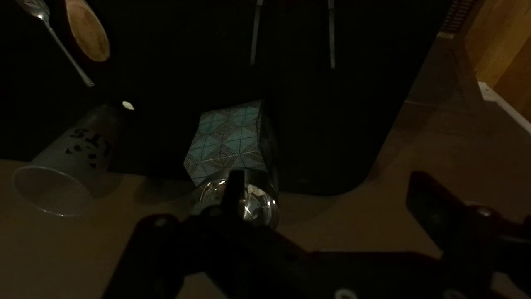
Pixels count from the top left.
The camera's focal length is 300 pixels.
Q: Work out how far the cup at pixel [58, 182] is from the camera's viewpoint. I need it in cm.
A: Approx. 44.1 centimeters
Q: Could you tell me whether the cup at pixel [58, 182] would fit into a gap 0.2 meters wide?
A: Yes
